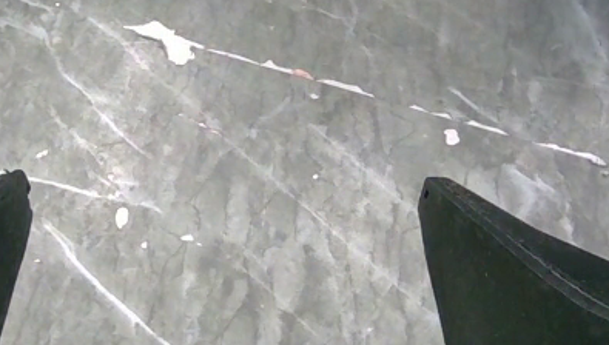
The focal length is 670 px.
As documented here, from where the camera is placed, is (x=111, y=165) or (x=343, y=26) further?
(x=343, y=26)

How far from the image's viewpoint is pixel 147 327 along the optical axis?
0.26 metres

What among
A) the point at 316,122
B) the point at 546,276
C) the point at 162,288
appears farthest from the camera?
the point at 316,122

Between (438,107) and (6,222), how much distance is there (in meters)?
0.20

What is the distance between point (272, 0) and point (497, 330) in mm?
229

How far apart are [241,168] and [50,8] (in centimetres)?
12.2

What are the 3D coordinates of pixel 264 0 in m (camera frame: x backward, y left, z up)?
(-0.307, 0.019, 0.080)

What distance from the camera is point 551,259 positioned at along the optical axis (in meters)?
0.10

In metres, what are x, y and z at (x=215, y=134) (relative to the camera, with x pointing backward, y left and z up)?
(-0.287, 0.039, 0.017)

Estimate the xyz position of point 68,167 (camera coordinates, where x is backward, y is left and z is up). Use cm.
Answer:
(-28.0, 10.2, 0.2)

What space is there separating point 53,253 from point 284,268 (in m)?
0.10

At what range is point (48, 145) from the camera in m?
0.28

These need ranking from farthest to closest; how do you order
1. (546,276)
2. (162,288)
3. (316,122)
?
1. (316,122)
2. (162,288)
3. (546,276)

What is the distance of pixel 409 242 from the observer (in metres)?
0.28

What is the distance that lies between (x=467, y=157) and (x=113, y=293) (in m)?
0.16

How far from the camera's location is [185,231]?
27.4cm

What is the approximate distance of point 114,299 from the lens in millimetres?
265

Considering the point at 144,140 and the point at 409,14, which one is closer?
the point at 144,140

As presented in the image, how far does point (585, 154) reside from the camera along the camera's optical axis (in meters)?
0.29

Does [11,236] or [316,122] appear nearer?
[11,236]

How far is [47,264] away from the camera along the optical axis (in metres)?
0.27

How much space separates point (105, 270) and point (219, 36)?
115 mm

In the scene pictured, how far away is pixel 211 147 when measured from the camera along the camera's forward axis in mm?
285
